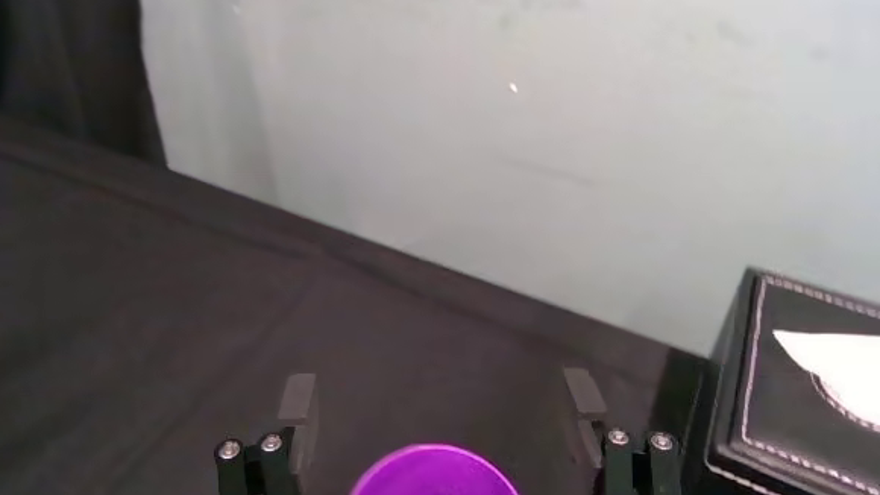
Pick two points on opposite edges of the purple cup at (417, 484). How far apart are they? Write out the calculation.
Physical size ≈ 5.7 cm
Edges: (352, 489), (507, 478)
Size in pixels = sqrt((507 - 352)^2 + (489 - 478)^2) = 155 px
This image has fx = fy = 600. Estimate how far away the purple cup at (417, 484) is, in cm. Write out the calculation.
Depth = focal length * physical size / size in pixels = 600 * 5.7 / 155 = 22.1 cm
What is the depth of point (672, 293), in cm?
66.6
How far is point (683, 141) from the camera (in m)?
0.581
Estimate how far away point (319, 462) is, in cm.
32.4
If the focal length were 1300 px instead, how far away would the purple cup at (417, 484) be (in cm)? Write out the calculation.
Depth = focal length * physical size / size in pixels = 1300 * 5.7 / 155 = 47.8 cm
